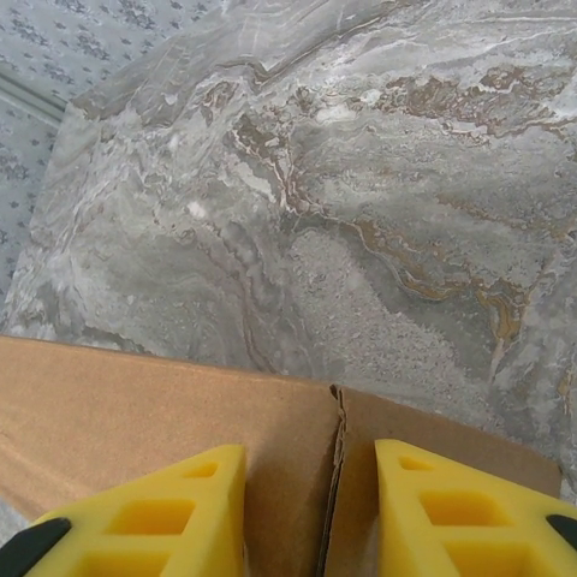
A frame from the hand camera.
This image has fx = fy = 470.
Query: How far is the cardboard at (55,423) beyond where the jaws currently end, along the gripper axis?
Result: 2.0 inches.
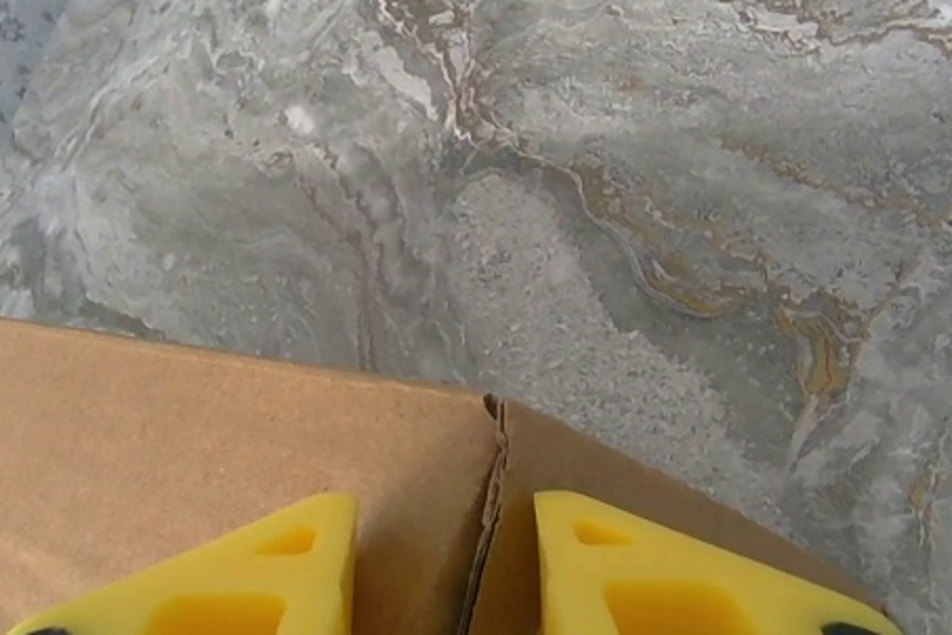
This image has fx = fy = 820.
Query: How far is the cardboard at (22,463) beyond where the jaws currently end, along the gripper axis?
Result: 2.0 inches.
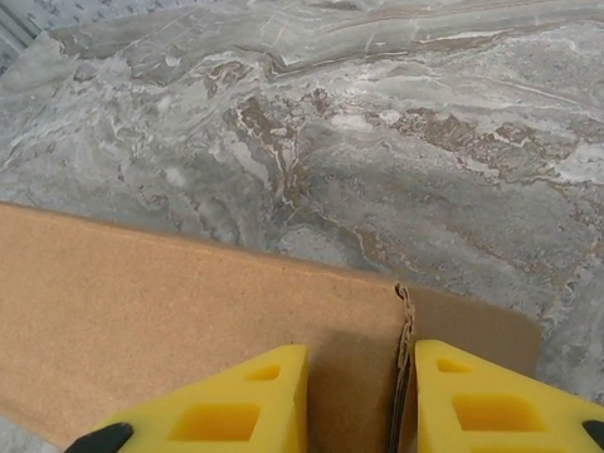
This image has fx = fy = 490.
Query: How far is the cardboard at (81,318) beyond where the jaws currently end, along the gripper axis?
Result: 1.6 inches.
